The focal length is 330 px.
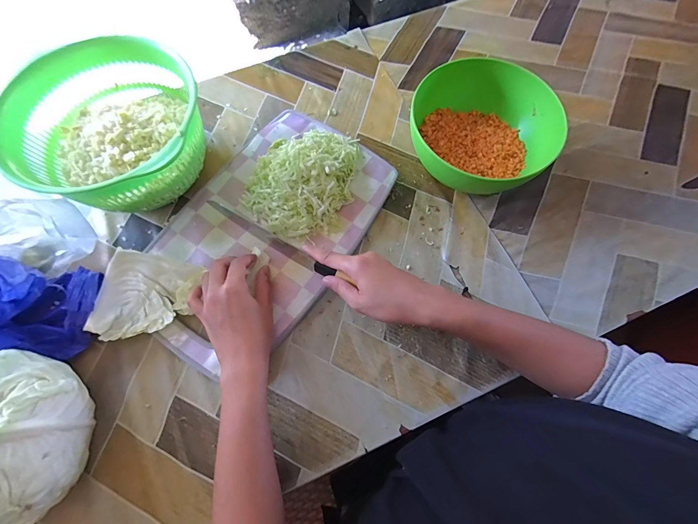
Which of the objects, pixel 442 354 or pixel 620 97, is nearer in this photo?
pixel 442 354

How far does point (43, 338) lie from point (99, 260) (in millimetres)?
106

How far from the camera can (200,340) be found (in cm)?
38.5

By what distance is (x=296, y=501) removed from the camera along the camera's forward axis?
24.53 inches

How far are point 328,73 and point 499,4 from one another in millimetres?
351

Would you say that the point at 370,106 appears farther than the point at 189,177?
Yes

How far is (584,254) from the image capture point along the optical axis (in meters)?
0.43

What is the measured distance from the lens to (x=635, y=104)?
510 millimetres

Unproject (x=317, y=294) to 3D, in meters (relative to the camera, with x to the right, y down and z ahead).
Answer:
(-0.039, 0.040, 0.402)

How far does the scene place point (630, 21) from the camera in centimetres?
58.3

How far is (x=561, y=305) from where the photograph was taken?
41.0cm

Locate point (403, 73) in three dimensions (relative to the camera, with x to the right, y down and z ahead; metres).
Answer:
(0.090, -0.308, 0.539)

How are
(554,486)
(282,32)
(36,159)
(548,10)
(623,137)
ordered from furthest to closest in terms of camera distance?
1. (282,32)
2. (548,10)
3. (623,137)
4. (36,159)
5. (554,486)

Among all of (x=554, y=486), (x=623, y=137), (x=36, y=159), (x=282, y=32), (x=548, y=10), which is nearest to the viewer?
(x=554, y=486)

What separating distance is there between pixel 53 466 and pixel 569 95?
0.80 m

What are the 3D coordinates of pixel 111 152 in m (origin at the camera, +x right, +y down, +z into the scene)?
(-0.274, -0.126, 0.379)

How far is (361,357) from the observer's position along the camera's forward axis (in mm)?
388

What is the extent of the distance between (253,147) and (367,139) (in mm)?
168

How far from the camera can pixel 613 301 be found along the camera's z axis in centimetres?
41.2

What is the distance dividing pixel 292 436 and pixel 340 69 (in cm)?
54.3

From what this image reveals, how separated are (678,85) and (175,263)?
798mm

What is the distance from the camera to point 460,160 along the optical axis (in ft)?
1.48

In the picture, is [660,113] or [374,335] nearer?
[374,335]
